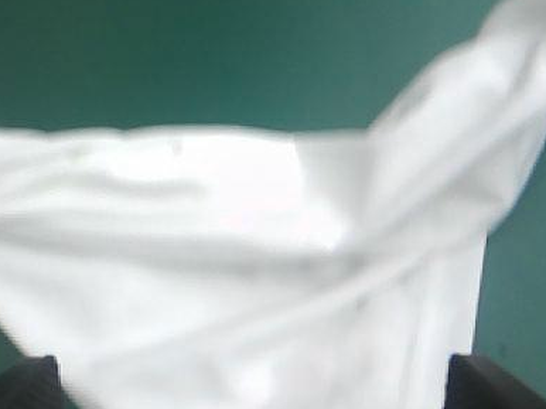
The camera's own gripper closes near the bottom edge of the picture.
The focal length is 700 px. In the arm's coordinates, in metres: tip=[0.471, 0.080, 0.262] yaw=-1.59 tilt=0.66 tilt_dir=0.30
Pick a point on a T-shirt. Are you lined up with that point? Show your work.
T-shirt: pixel (242, 283)
Spot straight below the gripper: (334, 408)
Error right in the picture ≈ -0.041 m
Error up in the picture ≈ 0.051 m
Picture right, in the arm's axes = (cos(yaw), sin(yaw)) = (cos(-1.59), sin(-1.59)) = (-0.019, -1.000)
Picture up, in the arm's axes = (-sin(yaw), cos(yaw)) = (1.000, -0.019)
Move = error right * picture right + error up * picture up = -0.041 * (-0.019, -1.000) + 0.051 * (1.000, -0.019) = (0.052, 0.040) m
Goal = tip + move = (0.471, 0.080) + (0.052, 0.040) = (0.523, 0.120) m
Distance to move = sqrt(0.052^2 + 0.040^2) = 0.066 m
Lined up (within 0.02 m)? 0.066 >= 0.02, so no
